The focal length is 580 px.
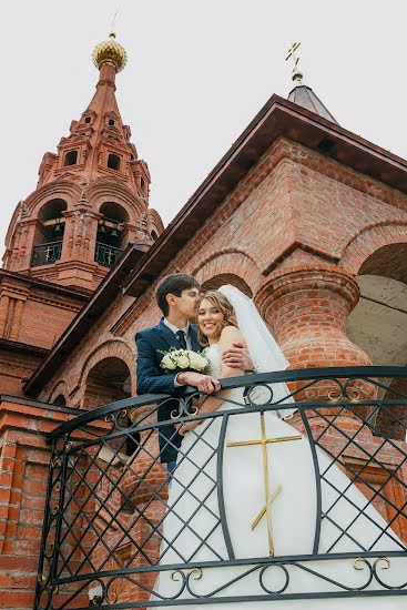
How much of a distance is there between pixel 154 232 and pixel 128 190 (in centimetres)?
204

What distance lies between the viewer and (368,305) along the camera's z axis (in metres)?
9.76

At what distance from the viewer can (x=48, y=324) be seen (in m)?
17.1

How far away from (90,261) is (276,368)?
1599 centimetres

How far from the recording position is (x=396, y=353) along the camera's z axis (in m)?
11.1

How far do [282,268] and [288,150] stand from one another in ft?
5.79

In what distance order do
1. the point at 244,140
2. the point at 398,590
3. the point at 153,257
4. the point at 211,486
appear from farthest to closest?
the point at 153,257
the point at 244,140
the point at 211,486
the point at 398,590

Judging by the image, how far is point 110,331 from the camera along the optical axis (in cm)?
1093

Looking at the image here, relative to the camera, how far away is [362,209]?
746cm

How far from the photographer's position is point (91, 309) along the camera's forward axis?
11.7m

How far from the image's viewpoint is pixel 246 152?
745cm

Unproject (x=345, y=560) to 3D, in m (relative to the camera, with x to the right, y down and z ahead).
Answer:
(0.66, 1.20, 2.72)

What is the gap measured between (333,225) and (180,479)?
4551 mm

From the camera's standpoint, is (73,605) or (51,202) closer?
(73,605)

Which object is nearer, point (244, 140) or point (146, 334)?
point (146, 334)

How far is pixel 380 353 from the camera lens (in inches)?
439

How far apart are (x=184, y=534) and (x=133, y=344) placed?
287 inches

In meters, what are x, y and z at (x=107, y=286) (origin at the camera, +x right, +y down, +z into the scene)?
(-1.87, -0.36, 11.23)

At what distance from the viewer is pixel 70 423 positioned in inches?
131

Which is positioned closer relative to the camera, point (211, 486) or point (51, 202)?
point (211, 486)

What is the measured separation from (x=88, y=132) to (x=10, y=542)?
81.2 feet

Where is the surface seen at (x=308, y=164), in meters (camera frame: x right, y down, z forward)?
(1.32, -1.76, 7.26)

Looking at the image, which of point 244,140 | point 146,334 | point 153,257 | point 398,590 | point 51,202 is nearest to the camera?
point 398,590
